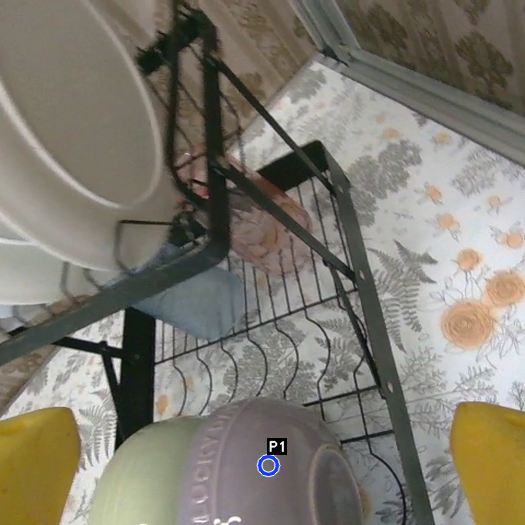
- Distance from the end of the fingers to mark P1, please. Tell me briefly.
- About 6.8 inches from mark P1.
